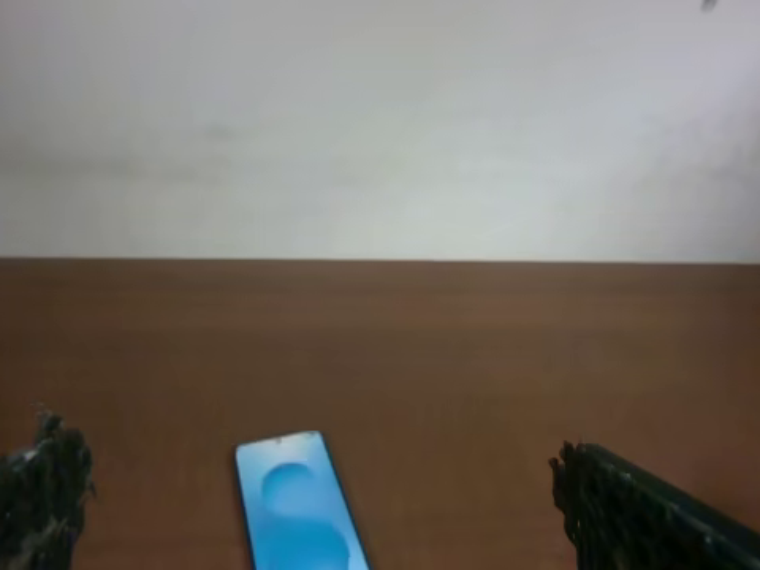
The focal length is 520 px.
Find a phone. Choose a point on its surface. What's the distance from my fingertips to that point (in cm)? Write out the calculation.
Where the fingertips would meet: pixel (329, 468), depth ~ 9.5 cm
Phone: pixel (303, 532), depth ~ 36.1 cm
Ahead = object depth - fingertip depth = 36.1 - 9.5 = 26.6 cm
Right of the fingertips ~ -2.1 cm
Down from the fingertips ~ 14.0 cm
Straight-line distance = sqrt(ahead**2 + right**2 + down**2) = sqrt(26.6**2 + (-2.1)**2 + 14.0**2) = 30.1 cm
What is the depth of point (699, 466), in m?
0.441
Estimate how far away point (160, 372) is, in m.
0.497
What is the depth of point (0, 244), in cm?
64.5
